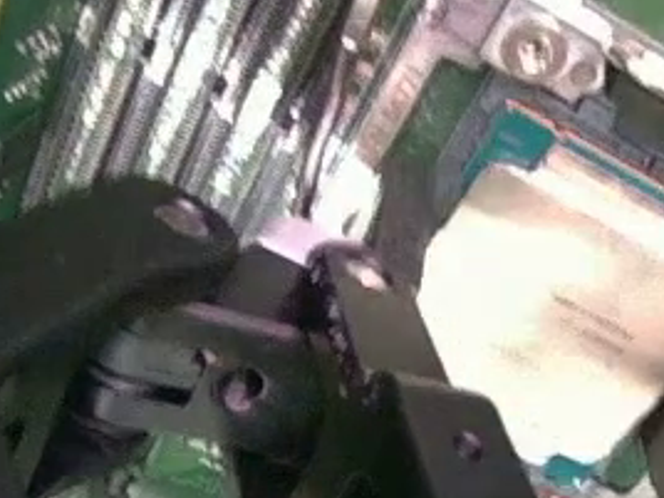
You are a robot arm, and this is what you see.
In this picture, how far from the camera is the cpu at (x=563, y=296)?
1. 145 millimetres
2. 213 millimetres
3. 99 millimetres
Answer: 1
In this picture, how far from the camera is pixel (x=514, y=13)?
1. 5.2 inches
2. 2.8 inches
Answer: 1
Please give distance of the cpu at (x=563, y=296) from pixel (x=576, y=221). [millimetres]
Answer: 12 millimetres
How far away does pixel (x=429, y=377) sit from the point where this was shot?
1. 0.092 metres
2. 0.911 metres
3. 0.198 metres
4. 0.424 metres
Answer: 1
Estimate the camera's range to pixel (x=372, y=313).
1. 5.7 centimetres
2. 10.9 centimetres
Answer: 2
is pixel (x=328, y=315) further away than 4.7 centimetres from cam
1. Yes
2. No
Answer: 1
